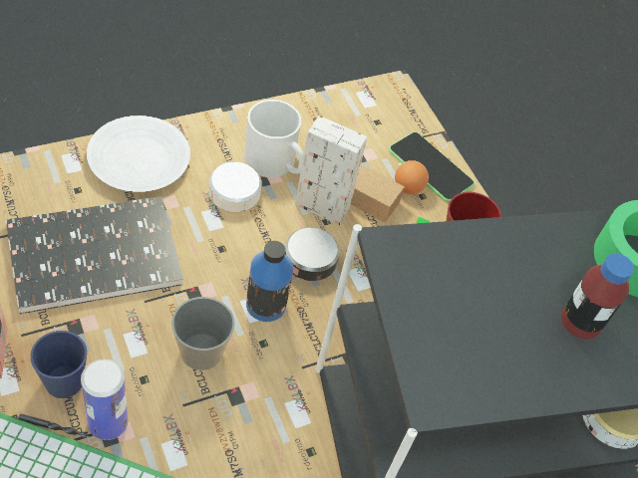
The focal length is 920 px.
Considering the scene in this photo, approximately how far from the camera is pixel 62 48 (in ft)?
8.332

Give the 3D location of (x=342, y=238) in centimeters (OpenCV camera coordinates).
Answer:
(3.8, -0.1, 149.0)

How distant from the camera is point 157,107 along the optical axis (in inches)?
96.62

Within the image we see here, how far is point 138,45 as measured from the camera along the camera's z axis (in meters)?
2.586

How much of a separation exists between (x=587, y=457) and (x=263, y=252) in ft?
1.650

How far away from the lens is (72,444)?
47.59 inches

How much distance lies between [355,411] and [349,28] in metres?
1.697

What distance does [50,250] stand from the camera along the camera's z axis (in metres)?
1.382

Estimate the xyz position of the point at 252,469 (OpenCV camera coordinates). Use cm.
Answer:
(-8.9, 31.0, 123.6)

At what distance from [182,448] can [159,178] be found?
0.470 m

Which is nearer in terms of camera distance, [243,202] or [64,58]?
[243,202]

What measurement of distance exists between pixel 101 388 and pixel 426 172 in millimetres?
671

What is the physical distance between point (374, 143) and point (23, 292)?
0.650 metres

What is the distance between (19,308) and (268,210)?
1.378ft

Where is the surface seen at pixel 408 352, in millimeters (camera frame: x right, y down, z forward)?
(95, 120, 975)

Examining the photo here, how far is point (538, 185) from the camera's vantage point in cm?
246.6

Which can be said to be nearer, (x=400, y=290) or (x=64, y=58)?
(x=400, y=290)

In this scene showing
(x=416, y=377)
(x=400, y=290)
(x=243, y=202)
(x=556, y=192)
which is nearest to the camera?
(x=416, y=377)

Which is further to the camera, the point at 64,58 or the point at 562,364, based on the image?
the point at 64,58

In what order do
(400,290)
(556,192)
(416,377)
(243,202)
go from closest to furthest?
(416,377) → (400,290) → (243,202) → (556,192)

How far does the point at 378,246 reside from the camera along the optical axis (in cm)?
105.4

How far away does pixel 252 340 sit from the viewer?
1.355 meters

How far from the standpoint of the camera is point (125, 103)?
2448mm
